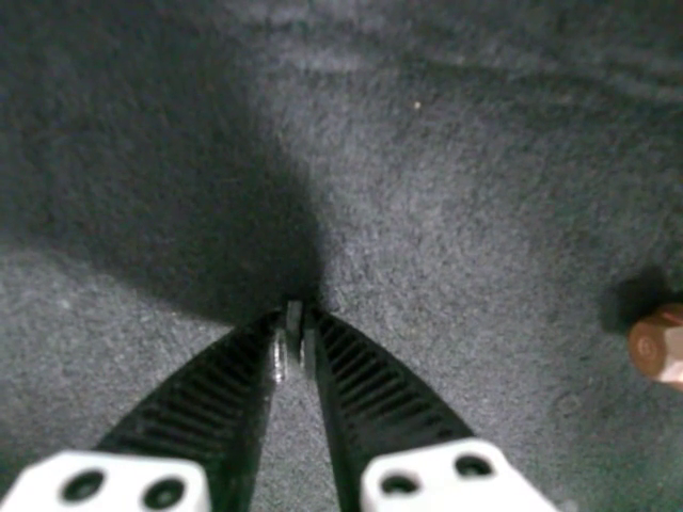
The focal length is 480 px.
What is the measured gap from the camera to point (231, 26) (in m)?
0.085

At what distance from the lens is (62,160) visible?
0.097 metres

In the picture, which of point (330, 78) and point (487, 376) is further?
point (487, 376)

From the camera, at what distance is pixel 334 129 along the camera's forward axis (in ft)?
0.309

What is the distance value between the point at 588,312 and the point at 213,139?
0.095 m

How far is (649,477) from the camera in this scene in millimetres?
150

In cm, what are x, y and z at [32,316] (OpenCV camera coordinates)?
(-7.1, 1.6, 11.6)

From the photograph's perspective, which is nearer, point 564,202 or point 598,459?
point 564,202

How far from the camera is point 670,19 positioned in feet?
0.282

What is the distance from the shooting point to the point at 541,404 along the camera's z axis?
0.436ft

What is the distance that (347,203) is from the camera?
0.101 metres

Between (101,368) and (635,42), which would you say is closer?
(635,42)

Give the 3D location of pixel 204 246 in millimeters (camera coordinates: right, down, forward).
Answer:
(-28, -1, 107)

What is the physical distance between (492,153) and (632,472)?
0.387ft

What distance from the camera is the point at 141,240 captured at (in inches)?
4.19

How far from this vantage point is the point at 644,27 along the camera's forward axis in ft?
0.284

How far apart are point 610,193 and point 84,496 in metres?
0.110

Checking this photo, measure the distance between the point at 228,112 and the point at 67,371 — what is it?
3.18 inches

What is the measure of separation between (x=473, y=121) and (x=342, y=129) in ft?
0.083

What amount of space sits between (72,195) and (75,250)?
0.013 metres

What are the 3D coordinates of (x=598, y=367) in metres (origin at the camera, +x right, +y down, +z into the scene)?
(0.069, 0.031, 0.126)
